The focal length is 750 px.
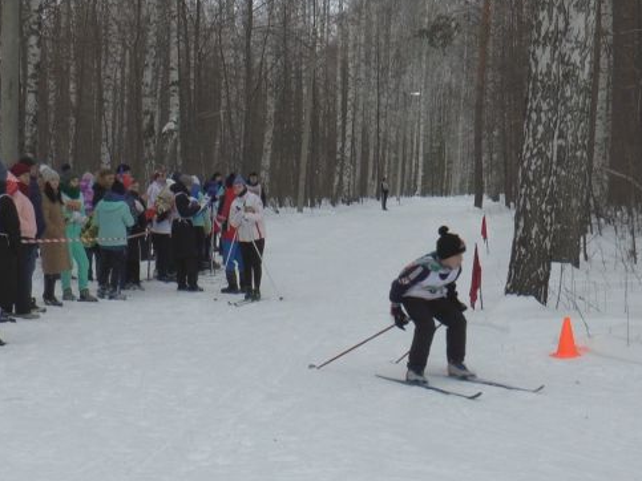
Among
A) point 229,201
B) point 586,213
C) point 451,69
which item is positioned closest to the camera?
point 229,201

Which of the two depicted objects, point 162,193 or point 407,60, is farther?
point 407,60

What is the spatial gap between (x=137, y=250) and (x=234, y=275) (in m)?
1.73

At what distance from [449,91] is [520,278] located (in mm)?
61949

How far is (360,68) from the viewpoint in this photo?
43.4 meters

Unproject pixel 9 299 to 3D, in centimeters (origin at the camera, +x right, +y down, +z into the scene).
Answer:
(-336, 64, 825)

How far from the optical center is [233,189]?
1314cm

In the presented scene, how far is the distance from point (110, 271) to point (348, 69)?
29927 millimetres

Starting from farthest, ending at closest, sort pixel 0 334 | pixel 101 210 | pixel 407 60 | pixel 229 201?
pixel 407 60, pixel 229 201, pixel 101 210, pixel 0 334

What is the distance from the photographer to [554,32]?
10190mm

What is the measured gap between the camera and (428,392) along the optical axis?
22.2ft

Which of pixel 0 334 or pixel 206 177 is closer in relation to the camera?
pixel 0 334

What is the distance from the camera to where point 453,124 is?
247 feet

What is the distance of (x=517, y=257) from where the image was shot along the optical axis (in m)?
10.5

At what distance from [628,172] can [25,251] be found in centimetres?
2107

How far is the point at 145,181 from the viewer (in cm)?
2037

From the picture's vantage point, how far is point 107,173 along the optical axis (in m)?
12.1

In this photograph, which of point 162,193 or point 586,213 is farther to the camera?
point 586,213

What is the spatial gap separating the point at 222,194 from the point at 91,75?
1882 centimetres

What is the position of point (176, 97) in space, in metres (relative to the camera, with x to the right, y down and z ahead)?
(-3.98, -3.93, 20.90)

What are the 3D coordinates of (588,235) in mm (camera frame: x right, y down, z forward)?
(6965, -122, 19400)

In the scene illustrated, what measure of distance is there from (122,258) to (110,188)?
1142 mm

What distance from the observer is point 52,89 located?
22.5 metres
